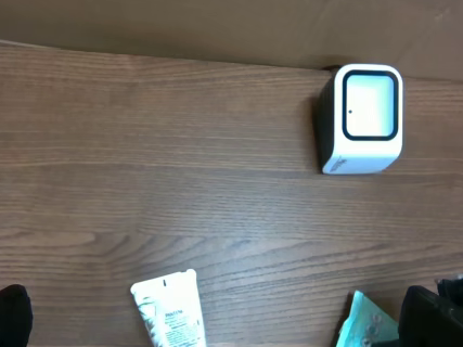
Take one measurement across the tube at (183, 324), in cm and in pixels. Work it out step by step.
Physical size ≈ 5.9 cm
Opposite edges: (148, 330), (203, 321)
Size in the image = √((203 − 148)² + (330 − 321)²) = 56 px
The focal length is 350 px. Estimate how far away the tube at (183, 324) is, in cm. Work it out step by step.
Depth = focal length × physical size / size in the image = 350 × 5.9 / 56 = 36.9 cm
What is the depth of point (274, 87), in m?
0.511
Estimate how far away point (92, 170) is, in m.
0.442
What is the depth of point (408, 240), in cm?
46.6
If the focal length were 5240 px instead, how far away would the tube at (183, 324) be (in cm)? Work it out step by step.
Depth = focal length × physical size / size in the image = 5240 × 5.9 / 56 = 552.1 cm
